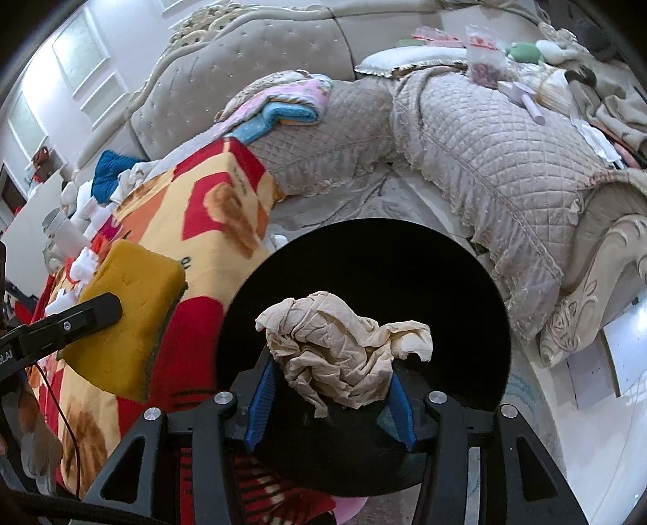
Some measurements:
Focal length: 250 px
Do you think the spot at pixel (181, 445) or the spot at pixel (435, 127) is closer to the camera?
The nearer one is the spot at pixel (181, 445).
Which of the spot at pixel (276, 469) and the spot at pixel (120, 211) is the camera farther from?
The spot at pixel (120, 211) is the more distant one.
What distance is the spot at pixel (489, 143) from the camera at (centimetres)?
41.9 centimetres or so.
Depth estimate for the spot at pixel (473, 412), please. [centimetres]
6.7 centimetres from the camera.
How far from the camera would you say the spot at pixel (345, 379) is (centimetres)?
The depth is 9.5 centimetres.
